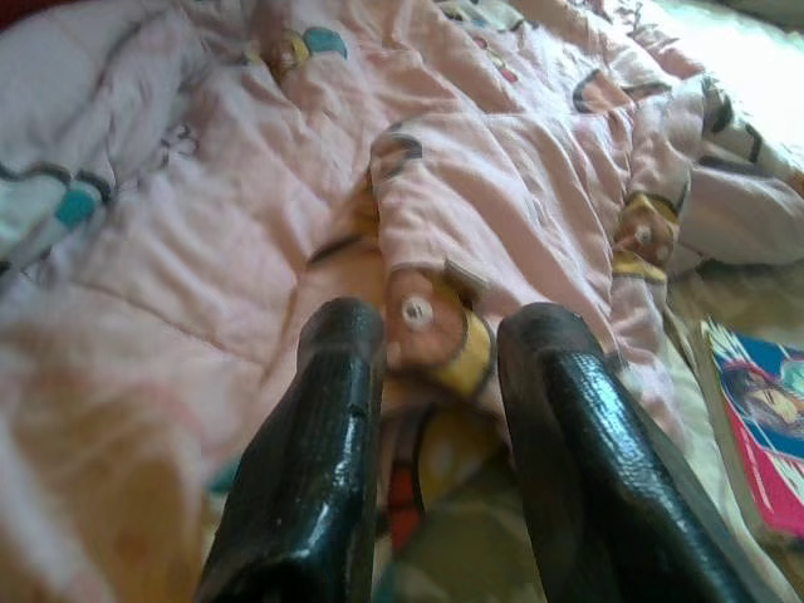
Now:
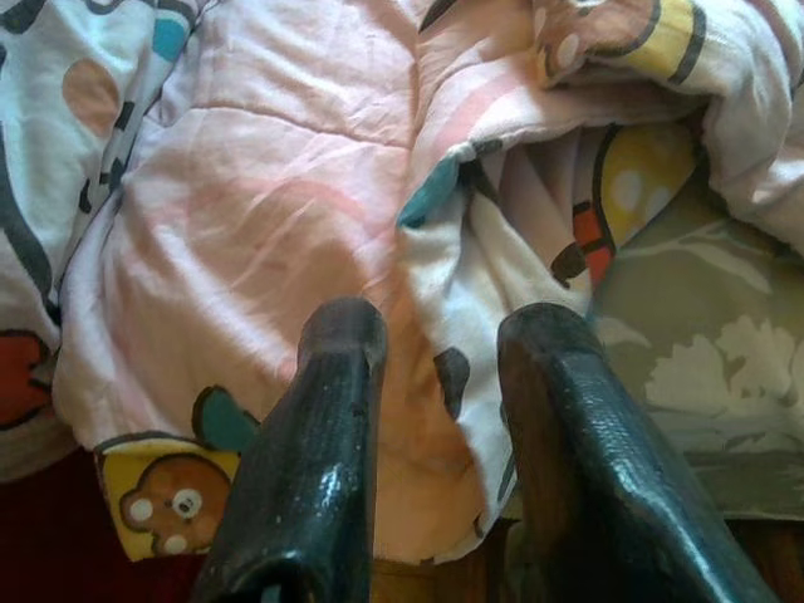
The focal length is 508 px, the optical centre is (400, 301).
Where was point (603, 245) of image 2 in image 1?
[412, 506]
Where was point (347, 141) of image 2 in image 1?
[212, 350]
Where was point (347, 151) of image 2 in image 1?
[209, 360]
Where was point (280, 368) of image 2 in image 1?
[67, 584]
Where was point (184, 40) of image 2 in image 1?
[90, 209]
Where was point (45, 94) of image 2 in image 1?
out of view
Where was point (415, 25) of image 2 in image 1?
[305, 256]
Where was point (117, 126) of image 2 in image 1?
out of view
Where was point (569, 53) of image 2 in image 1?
[395, 355]
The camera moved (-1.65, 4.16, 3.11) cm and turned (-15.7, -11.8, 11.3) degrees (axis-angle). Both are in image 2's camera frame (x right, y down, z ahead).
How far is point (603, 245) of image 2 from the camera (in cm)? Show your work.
Match in image 1: (412, 506)
Lens distortion: small
Corrected for the turn = (412, 506) rotated by (15.7, 11.8, -11.3) degrees = (540, 345)
Shift in y = 345 - 245 = 100 px
Pixels from centre = 345 - 301 = 44 px
Depth = (focal length * move down - pixels from centre * move ahead) / shift = (508 * 4.16 - 44 * 3.11) / 100 = (2113.28 - 136.84) / 100 = 1976.44 / 100 = 19.8 cm
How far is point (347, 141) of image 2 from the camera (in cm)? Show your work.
Match in image 1: (212, 350)
Lens distortion: small
Corrected for the turn = (212, 350) rotated by (15.7, 11.8, -11.3) degrees = (323, 236)
Shift in y = 236 - 141 = 95 px
Pixels from centre = 236 - 301 = -65 px
Depth = (focal length * move down - pixels from centre * move ahead) / shift = (508 * 4.16 - (-65) * 3.11) / 95 = (2113.28 - (-202.15)) / 95 = 2315.43 / 95 = 24.4 cm
